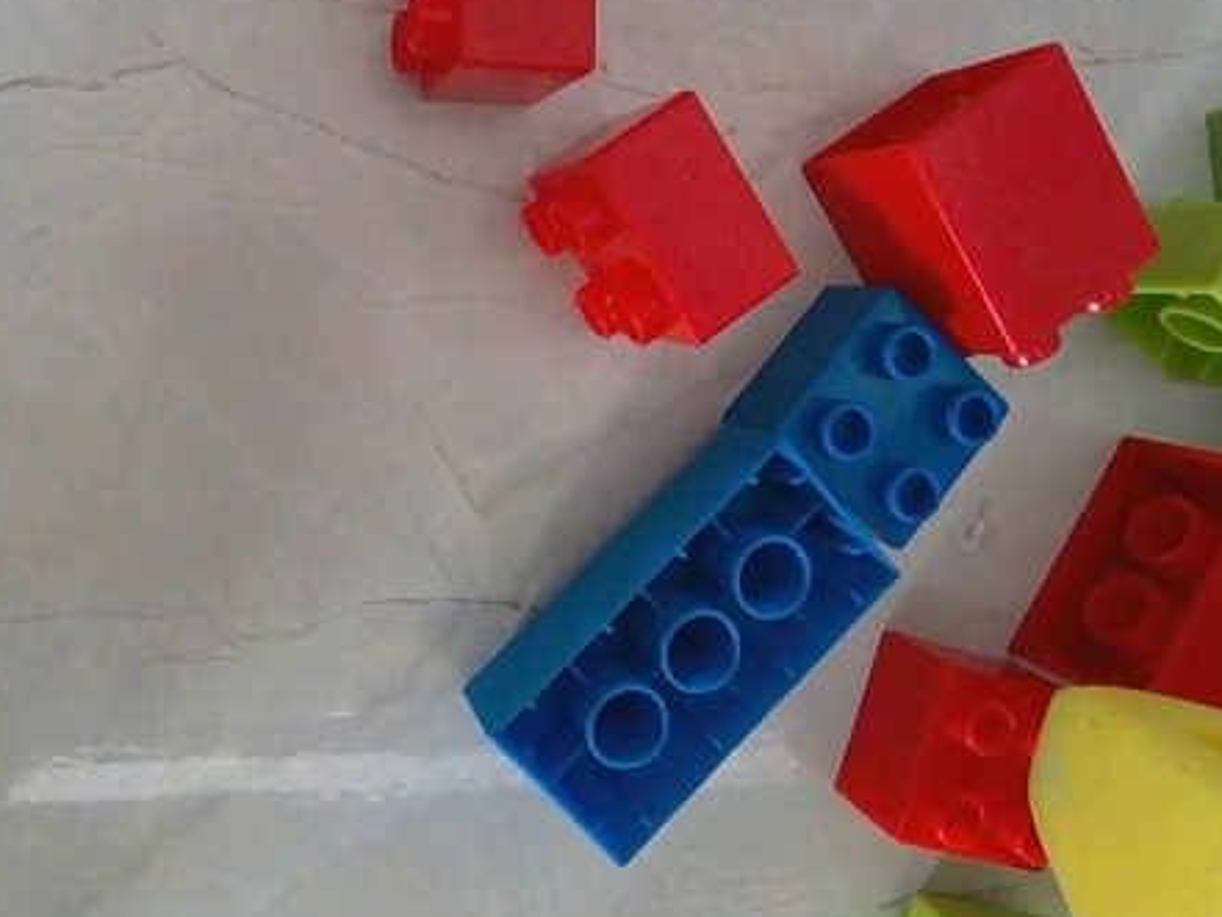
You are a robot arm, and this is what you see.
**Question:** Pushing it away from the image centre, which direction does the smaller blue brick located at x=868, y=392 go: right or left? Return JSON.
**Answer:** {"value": "right"}

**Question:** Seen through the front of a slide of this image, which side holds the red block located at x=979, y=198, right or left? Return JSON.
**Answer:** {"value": "right"}

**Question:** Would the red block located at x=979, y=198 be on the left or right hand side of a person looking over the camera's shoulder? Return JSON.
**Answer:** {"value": "right"}

